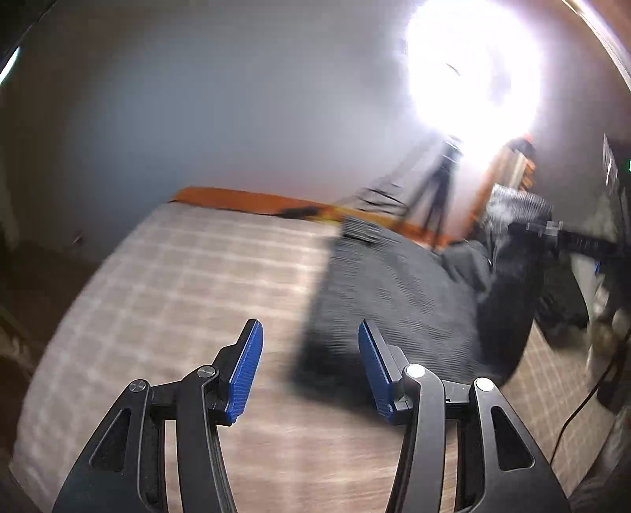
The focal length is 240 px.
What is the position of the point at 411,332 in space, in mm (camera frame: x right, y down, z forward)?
(102, 67, 223)

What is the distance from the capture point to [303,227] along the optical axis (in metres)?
0.368

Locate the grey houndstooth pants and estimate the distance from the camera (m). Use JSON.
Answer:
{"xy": [394, 292], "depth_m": 0.271}

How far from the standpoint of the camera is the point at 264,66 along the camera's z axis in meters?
0.267

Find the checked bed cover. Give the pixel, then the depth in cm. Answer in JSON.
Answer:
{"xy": [189, 300], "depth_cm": 22.4}

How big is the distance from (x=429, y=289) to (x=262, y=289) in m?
0.211

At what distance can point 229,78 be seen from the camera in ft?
0.907

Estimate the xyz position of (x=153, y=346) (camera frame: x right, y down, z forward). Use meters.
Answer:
(-0.144, 0.073, 0.175)

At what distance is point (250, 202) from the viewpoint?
1.281 ft

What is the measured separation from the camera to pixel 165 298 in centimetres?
21.5

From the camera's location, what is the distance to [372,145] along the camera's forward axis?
358 millimetres

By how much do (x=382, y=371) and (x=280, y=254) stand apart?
0.245 m

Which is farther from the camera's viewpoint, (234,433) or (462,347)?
(462,347)

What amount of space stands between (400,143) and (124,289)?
452mm

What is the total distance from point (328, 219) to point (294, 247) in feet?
0.357

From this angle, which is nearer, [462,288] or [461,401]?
[461,401]

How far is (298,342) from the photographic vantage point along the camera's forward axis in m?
0.224

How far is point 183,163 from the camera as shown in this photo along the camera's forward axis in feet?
1.232

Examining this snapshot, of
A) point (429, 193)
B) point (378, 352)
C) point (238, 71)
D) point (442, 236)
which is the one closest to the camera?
point (378, 352)

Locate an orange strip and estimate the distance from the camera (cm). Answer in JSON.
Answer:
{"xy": [245, 199], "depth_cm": 39.4}
